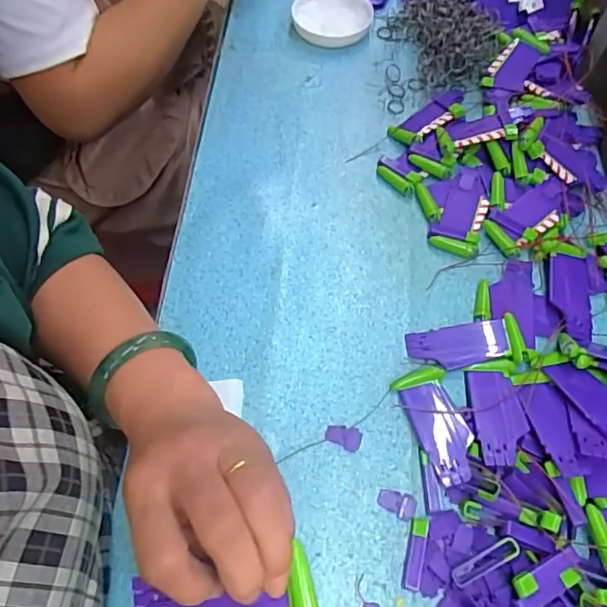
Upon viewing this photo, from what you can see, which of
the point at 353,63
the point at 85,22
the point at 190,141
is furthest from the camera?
the point at 190,141

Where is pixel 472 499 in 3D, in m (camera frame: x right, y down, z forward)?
(0.119, 0.137, 0.379)

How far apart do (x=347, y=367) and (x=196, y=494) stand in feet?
0.74

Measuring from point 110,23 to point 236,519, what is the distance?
586mm

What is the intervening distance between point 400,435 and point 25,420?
10.17 inches

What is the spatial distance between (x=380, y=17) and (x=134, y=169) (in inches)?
14.64

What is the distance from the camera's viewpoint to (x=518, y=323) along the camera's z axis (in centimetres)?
43.6

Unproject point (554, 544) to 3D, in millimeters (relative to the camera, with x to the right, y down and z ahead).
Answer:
(164, 157, 352)

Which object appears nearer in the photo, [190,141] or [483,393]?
[483,393]

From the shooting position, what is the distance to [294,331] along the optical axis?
0.45 m

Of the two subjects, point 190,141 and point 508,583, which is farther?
point 190,141

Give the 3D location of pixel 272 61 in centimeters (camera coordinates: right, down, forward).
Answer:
(-3.5, -27.3, 61.2)

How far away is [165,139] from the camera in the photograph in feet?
2.40

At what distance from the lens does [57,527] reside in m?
0.27

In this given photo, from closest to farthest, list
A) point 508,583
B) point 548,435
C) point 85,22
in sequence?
point 508,583
point 548,435
point 85,22

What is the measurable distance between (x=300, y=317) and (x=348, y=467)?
0.13 meters

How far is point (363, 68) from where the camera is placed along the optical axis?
0.60 metres

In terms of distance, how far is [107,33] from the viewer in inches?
23.99

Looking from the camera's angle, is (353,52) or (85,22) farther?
(353,52)

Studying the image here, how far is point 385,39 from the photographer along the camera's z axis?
0.64m

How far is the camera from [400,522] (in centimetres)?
38.2

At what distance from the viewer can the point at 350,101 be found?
22.74 inches

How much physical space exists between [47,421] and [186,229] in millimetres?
258
